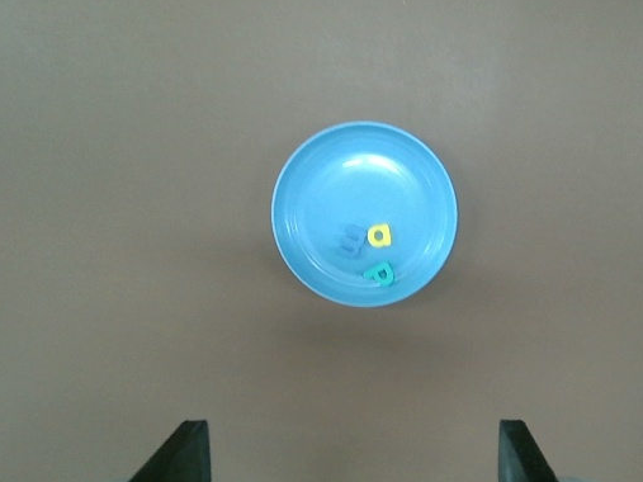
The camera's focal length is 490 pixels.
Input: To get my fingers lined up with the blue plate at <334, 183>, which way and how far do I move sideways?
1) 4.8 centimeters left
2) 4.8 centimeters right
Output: 1)
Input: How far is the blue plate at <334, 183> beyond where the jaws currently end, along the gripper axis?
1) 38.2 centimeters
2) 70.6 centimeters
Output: 1)
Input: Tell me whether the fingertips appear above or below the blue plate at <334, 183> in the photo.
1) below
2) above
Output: 1)
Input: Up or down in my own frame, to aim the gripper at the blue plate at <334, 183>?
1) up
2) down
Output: 1)
